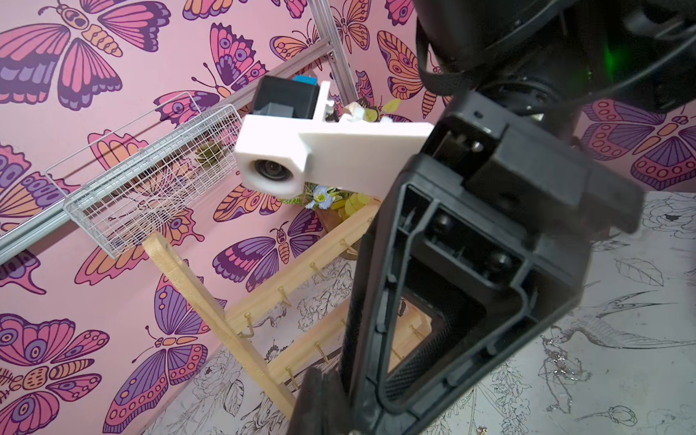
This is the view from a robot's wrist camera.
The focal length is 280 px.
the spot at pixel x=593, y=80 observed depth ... 6 inches
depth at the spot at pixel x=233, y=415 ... 19 inches
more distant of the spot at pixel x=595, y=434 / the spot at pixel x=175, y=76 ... the spot at pixel x=175, y=76
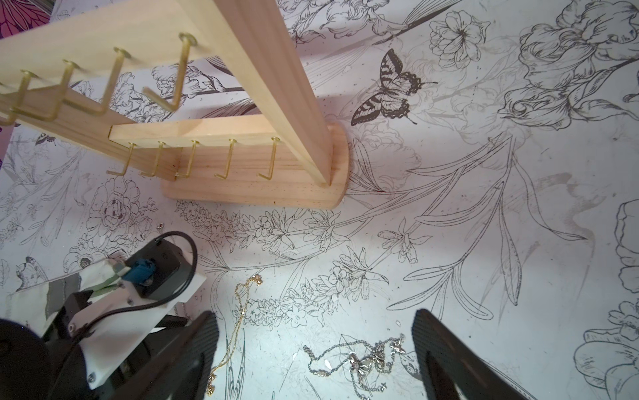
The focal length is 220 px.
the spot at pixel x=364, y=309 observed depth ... 8 inches
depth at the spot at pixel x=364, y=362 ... 8 inches
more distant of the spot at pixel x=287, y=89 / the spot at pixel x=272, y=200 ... the spot at pixel x=272, y=200
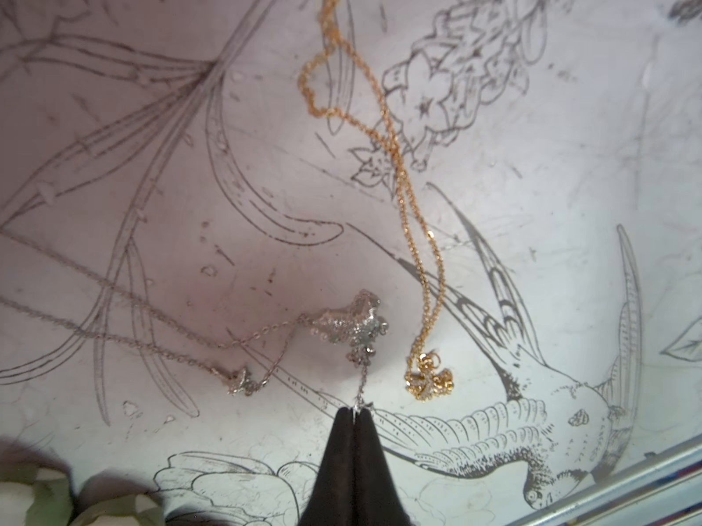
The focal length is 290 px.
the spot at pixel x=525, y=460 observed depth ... 5 inches
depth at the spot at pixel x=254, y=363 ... 4 inches
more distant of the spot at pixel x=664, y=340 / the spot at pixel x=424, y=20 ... the spot at pixel x=664, y=340
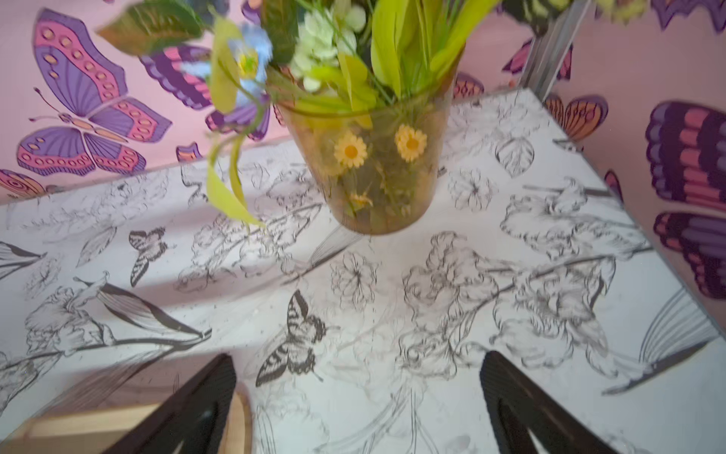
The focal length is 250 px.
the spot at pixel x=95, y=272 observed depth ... 14 inches
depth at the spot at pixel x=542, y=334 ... 9 inches
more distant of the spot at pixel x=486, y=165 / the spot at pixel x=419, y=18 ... the spot at pixel x=486, y=165
